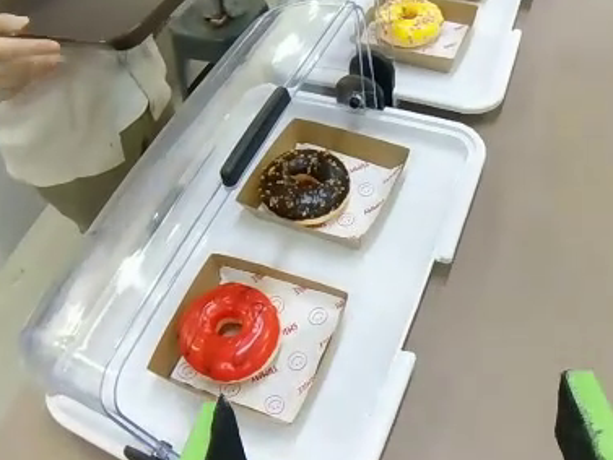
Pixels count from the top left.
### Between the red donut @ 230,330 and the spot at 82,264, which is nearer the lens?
Going with the spot at 82,264.

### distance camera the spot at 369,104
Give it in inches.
Depth: 26.0 in.

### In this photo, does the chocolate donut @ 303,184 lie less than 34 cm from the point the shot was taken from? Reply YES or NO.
NO

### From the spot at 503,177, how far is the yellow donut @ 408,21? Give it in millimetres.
They're about 267 mm apart.

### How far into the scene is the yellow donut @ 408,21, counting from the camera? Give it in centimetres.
Approximately 74.2 cm.

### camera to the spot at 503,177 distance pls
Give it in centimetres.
Close to 61.4 cm.

